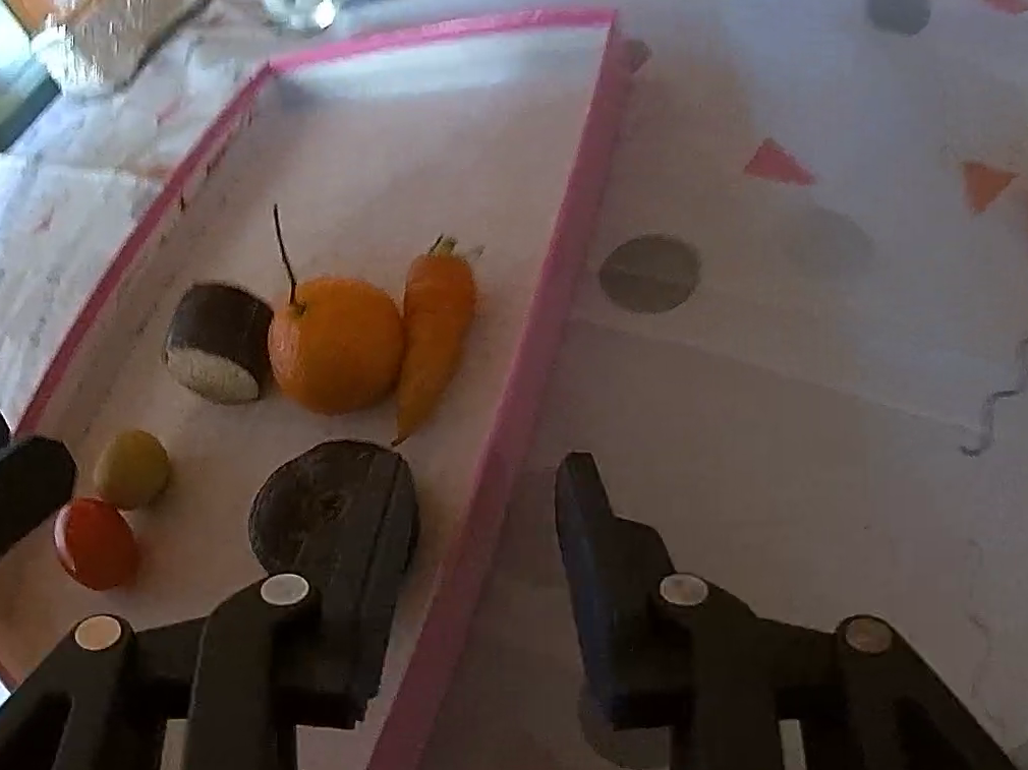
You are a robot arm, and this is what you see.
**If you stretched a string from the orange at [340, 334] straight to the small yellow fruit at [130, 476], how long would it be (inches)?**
3.5 inches.

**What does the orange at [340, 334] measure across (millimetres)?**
37 millimetres.

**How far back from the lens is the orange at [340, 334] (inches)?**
6.3 inches.

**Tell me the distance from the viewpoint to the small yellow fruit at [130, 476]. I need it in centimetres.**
17.1 centimetres.

